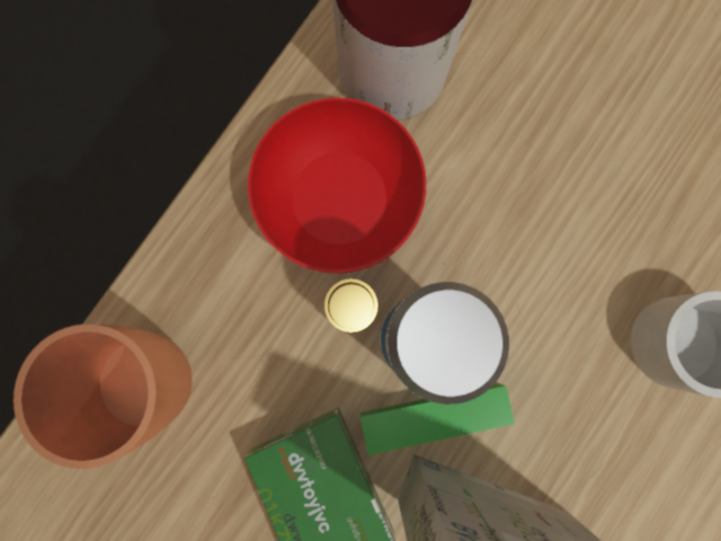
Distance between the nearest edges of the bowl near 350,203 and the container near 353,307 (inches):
0.2 inches
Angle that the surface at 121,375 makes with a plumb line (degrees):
90 degrees
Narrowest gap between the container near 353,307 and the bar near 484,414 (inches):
2.0 inches
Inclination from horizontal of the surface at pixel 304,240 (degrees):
38 degrees
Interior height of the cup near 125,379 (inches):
3.1 inches
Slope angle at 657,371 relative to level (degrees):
89 degrees
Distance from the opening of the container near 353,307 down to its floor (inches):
0.8 inches
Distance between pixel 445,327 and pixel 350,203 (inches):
6.4 inches
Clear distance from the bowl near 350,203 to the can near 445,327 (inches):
1.1 inches
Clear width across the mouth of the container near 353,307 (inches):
1.2 inches
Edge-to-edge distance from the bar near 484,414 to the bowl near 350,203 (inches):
3.5 inches
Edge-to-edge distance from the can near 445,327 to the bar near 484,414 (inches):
0.5 inches
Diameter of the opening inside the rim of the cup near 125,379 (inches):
2.6 inches
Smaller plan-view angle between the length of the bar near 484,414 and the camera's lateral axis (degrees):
12 degrees
